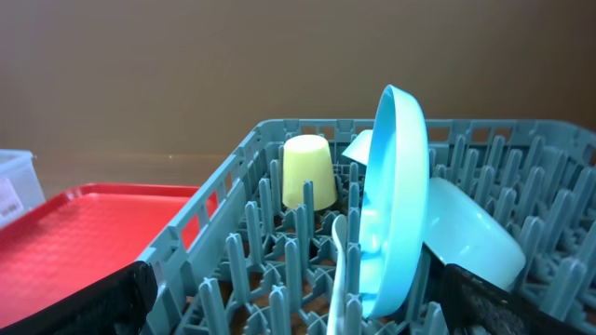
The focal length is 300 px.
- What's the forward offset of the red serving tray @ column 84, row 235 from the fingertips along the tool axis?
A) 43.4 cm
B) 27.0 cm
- B)
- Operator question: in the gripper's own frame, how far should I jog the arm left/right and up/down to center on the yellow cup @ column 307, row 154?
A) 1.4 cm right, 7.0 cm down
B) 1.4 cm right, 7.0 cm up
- A)
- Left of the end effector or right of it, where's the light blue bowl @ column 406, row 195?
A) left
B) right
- B)
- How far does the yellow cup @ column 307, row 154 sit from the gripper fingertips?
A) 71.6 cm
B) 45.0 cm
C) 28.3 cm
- C)
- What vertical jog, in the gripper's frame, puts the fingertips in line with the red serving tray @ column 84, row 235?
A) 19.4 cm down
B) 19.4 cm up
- A)
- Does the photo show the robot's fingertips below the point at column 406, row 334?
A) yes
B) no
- B)
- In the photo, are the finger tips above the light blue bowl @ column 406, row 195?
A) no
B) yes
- A)
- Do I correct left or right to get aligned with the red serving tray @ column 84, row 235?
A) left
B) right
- A)
